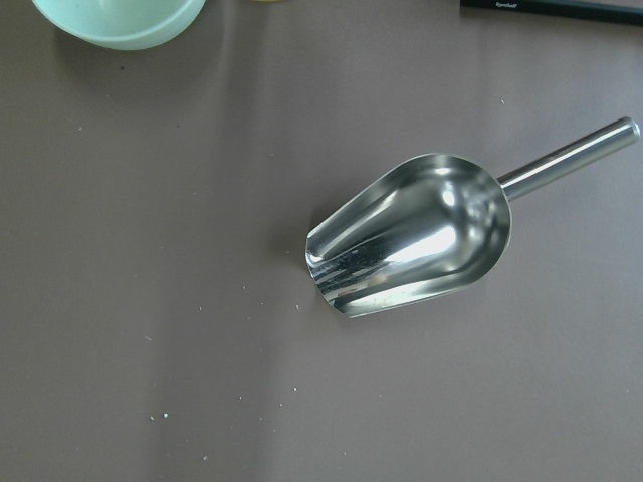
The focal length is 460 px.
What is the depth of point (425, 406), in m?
0.354
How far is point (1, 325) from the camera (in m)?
0.363
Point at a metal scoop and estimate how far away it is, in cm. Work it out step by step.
Location: (425, 231)
Edge pixels: (444, 153), (504, 249)
Span in pixels = √((504 − 444)² + (249 − 153)²) = 113 px
Real span ≈ 7.7 cm
Depth = focal length × real span / span in pixels = 460 × 7.7 / 113 = 31.3 cm
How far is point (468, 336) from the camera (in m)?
0.355
